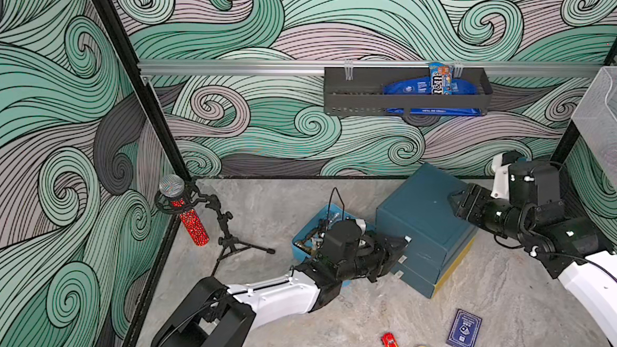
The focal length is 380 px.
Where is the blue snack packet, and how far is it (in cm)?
(413, 84), 94.1 cm
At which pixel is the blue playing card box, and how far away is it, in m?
(464, 329), 0.891 m
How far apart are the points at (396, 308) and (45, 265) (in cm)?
73.6
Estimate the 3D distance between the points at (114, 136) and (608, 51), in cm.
123.0
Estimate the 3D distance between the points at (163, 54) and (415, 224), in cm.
75.8
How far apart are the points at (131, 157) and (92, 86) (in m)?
0.20
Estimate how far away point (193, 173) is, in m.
1.26
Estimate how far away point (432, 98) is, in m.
0.90
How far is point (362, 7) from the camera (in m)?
0.88
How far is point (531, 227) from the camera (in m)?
0.55
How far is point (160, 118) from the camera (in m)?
1.08
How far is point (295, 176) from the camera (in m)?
1.27
